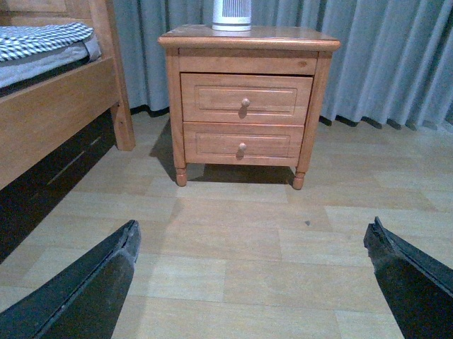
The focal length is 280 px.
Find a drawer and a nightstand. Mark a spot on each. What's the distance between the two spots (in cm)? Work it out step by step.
Drawer: at (214, 98), depth: about 80.1 cm
Nightstand: at (245, 90), depth: about 78.8 cm
Gap across the image: about 9.0 cm
Depth gap = 80.1 - 78.8 = 1.3 cm
Total distance = sqrt(gap across the image^2 + depth gap^2) = sqrt(9.0^2 + 1.3^2) = 9.1 cm
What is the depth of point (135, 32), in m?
1.213
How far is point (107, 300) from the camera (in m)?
0.080
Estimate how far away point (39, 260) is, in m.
0.680
